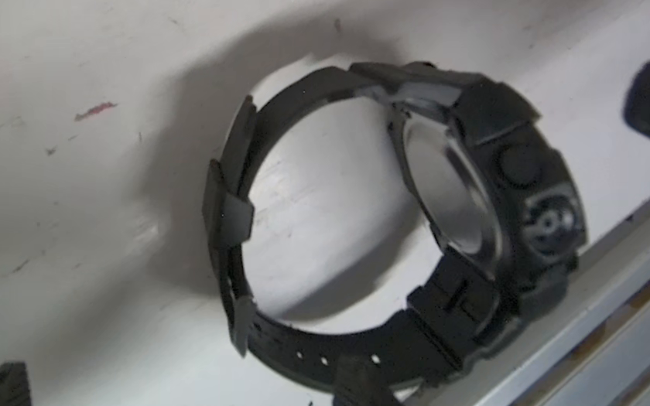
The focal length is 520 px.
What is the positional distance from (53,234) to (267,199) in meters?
0.055

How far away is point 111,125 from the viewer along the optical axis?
114 millimetres

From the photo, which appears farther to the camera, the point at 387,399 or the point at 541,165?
the point at 541,165

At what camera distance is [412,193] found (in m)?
0.165

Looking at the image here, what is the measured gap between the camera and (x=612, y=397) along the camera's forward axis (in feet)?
0.787

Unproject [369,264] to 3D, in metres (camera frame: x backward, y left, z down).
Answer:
(-0.165, -0.011, 0.015)

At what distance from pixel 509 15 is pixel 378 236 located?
0.077 m

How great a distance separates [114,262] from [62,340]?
0.021 m

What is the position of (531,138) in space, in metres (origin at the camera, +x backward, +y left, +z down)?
(-0.122, -0.041, -0.014)

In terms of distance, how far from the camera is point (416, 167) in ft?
0.486

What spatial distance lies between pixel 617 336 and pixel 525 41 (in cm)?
11.3

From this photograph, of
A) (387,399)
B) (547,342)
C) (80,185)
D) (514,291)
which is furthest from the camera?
(547,342)

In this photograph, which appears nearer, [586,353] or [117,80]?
[117,80]

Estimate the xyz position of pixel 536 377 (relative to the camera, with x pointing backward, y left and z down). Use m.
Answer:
(-0.216, -0.067, 0.052)

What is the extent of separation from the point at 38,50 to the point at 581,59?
17.6cm

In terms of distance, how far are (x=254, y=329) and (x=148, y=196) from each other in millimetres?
39

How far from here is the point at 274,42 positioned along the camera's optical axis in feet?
0.435

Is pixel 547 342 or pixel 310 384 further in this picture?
pixel 547 342

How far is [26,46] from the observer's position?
0.326 ft

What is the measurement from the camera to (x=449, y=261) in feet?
0.512

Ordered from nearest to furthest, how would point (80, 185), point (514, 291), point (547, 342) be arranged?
point (80, 185) < point (514, 291) < point (547, 342)

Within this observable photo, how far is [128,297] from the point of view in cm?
12.7

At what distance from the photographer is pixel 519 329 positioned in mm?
143
